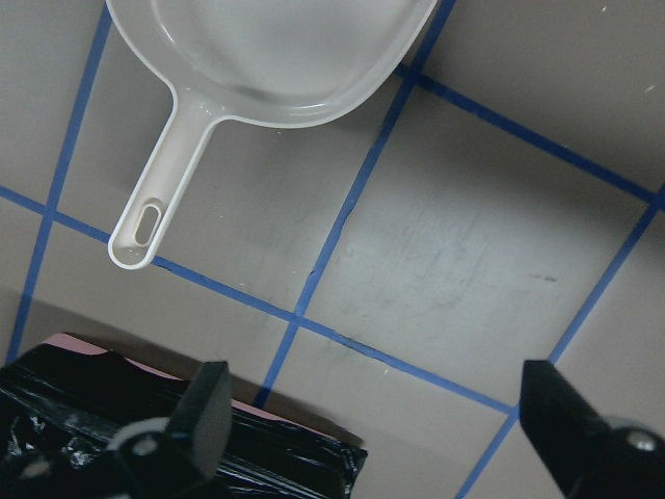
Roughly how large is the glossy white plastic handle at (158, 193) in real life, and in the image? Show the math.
True size ≈ 13.3 cm
Edge pixels: (125, 268), (201, 96)
Size in pixels = √((201 - 125)² + (268 - 96)²) = 188 px
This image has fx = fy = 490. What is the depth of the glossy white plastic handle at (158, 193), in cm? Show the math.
Depth = focal length · true size / size in pixels = 490 · 13.3 / 188 = 34.7 cm
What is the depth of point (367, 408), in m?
0.486
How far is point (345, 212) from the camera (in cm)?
42.7
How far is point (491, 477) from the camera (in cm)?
50.9
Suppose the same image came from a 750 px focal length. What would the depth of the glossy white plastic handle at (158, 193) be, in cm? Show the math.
Depth = focal length · true size / size in pixels = 750 · 13.3 / 188 = 53.1 cm
